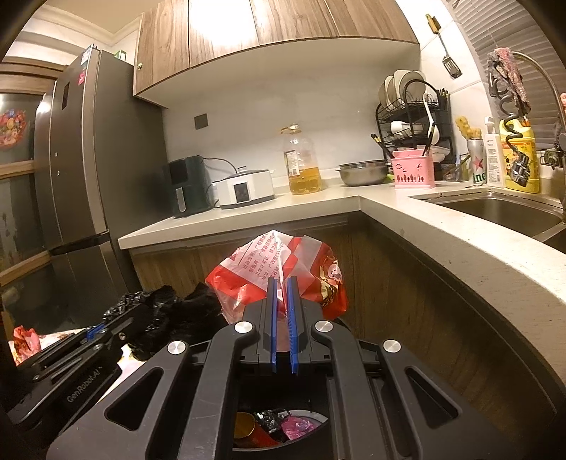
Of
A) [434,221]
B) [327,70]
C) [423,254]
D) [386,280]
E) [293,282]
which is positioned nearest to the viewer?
[293,282]

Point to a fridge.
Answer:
[88,177]

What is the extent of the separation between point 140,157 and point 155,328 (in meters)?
1.161

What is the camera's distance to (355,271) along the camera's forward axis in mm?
729

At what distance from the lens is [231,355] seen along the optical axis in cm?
6.2

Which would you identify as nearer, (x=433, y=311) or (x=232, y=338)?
(x=232, y=338)

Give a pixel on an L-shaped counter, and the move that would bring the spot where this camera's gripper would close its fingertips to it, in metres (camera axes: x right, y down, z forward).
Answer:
(442,244), offset (0.203, -0.020, 0.093)

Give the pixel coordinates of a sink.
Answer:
(495, 212)

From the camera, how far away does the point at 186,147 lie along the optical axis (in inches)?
47.49

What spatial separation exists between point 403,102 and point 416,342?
93.1 centimetres

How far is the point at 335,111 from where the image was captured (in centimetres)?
109.9

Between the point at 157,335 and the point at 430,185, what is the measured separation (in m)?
0.781

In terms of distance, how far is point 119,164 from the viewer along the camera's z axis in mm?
790

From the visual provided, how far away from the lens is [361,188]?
0.850m

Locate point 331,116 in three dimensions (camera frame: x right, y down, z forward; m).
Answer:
(0.285, -0.657, 1.111)

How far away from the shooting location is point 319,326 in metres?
0.076

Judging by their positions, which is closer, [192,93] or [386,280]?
[386,280]

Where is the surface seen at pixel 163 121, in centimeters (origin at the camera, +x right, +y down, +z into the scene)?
(-77.8, -72.0, 115.4)

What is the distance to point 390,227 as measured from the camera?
16.21 inches

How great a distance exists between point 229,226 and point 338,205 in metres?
0.360
